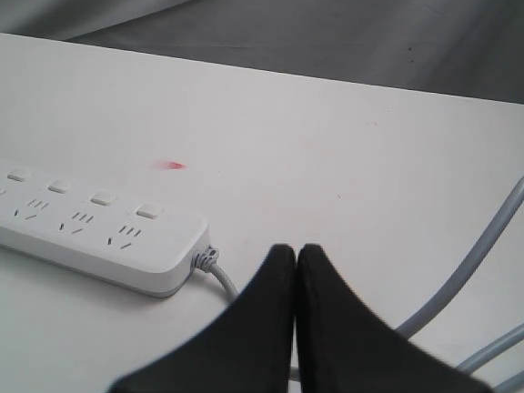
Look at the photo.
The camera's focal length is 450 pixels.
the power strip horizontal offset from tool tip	Left: 12cm.
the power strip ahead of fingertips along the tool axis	19cm.
